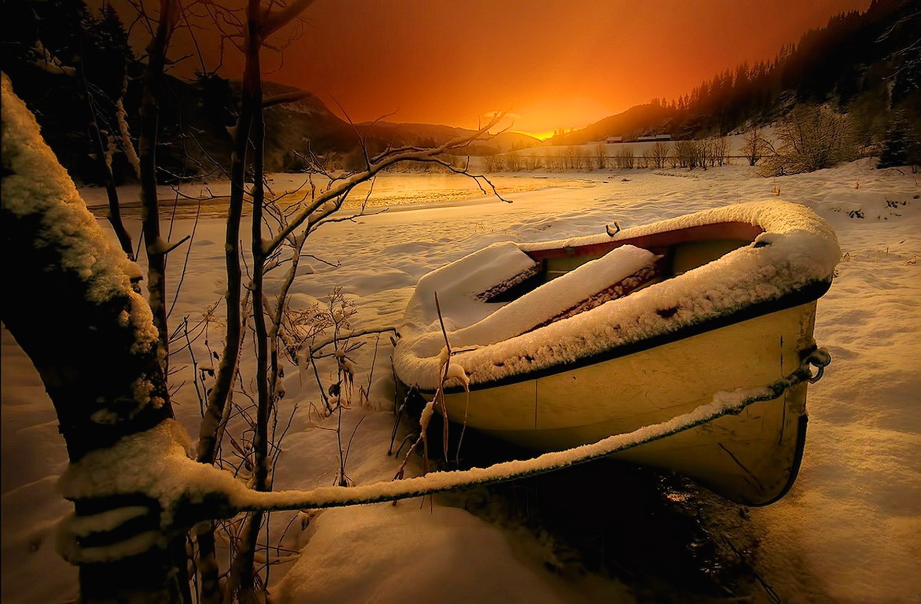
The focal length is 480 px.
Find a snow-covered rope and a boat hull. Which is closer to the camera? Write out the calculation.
Snow-covered rope: pixel (230, 497), depth ≈ 148.8 cm
Boat hull: pixel (667, 395), depth ≈ 240.7 cm
Comparison: 148.8 < 240.7
Closer: snow-covered rope
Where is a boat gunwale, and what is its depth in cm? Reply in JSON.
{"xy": [656, 339], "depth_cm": 226.6}
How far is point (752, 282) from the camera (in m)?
2.14
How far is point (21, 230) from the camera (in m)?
1.25
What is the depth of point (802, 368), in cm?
227.2
